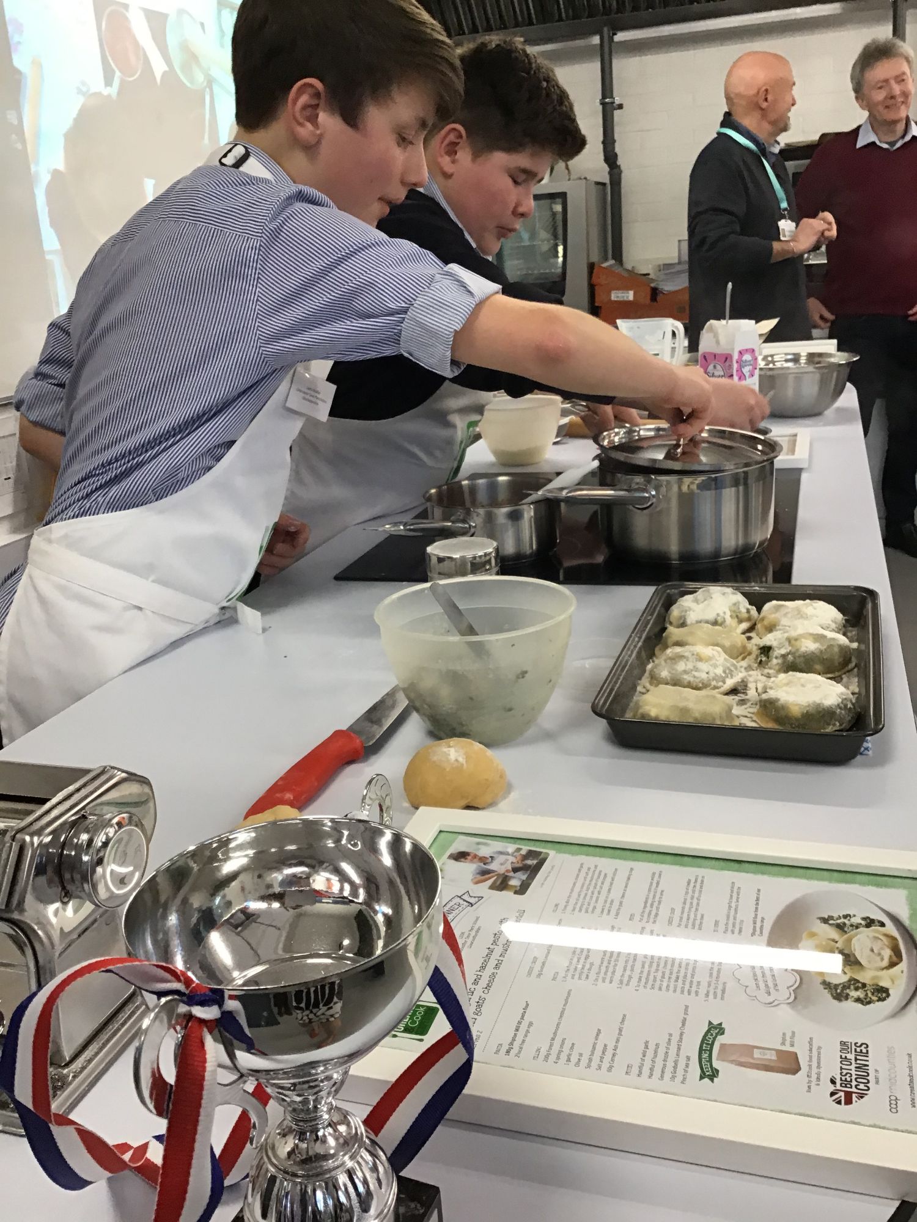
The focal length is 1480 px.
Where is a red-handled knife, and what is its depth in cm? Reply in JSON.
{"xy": [331, 755], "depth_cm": 126.6}
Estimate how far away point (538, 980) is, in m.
1.004
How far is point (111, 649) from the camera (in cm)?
153.8
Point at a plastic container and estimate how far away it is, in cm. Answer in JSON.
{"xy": [483, 662], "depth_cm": 126.8}
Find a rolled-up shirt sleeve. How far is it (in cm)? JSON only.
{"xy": [354, 291], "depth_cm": 145.8}
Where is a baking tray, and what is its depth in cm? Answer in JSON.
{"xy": [748, 735], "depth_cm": 123.9}
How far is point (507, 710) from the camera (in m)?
1.295
